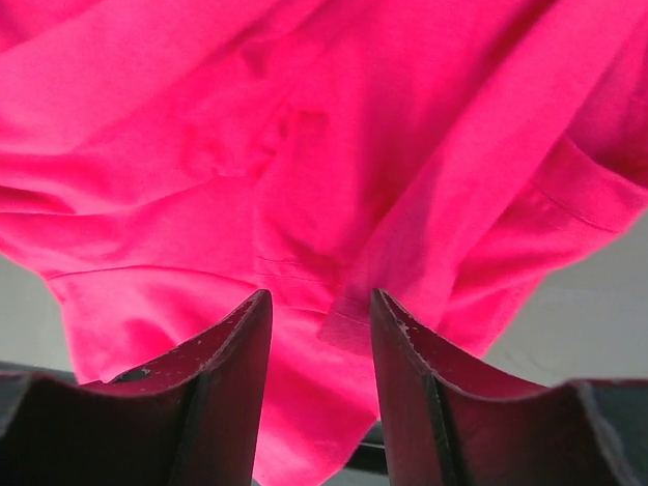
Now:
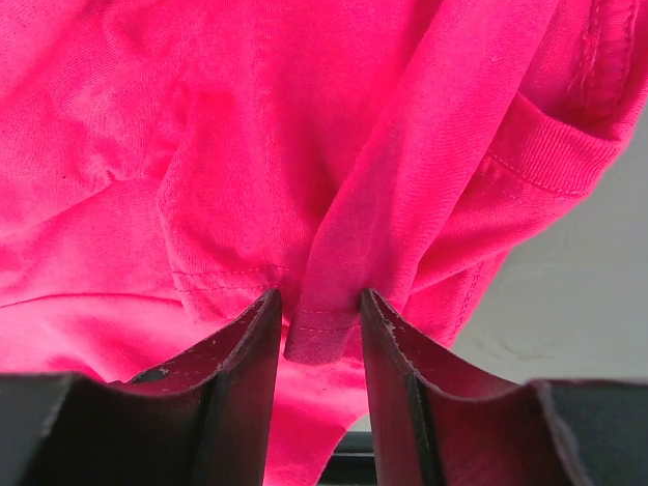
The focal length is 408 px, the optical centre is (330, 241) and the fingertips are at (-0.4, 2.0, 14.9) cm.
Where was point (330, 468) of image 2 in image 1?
[359, 452]
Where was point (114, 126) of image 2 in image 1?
[224, 131]
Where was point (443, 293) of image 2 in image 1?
[484, 307]
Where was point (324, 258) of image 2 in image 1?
[373, 259]
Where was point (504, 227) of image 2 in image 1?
[547, 253]
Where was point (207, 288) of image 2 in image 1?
[281, 275]
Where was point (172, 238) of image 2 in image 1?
[260, 228]
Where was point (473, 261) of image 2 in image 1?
[513, 281]
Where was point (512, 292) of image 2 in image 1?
[545, 312]
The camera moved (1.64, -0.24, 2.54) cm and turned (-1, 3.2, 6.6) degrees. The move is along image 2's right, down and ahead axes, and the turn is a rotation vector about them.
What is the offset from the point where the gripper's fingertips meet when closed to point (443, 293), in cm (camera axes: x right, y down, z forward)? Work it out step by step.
Same point in image 1: (484, 307)
Lens distortion: small, but there's too little parallax to triangulate reliably
Depth: about 15.2 cm
Right of the camera = (x - centre x) * depth / focal length = (443 - 330) * 15.2 / 408 = 4.2 cm
Down from the camera = (y - centre y) * depth / focal length = (293 - 241) * 15.2 / 408 = 1.9 cm
Offset = (right, down, depth) - fingertips = (4.2, 1.9, 15.2) - (-0.4, 2.0, 14.9) = (4.6, -0.1, 0.3) cm
Between the fingers? maybe
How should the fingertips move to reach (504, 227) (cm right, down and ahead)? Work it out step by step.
Same point in image 1: (547, 253)
Lens distortion: small, but there's too little parallax to triangulate reliably
Depth: about 13.2 cm
Right of the camera = (x - centre x) * depth / focal length = (504 - 330) * 13.2 / 408 = 5.6 cm
Down from the camera = (y - centre y) * depth / focal length = (227 - 241) * 13.2 / 408 = -0.5 cm
Offset = (right, down, depth) - fingertips = (5.6, -0.5, 13.2) - (-0.4, 2.0, 14.9) = (6.0, -2.5, -1.7) cm
Between the fingers? no
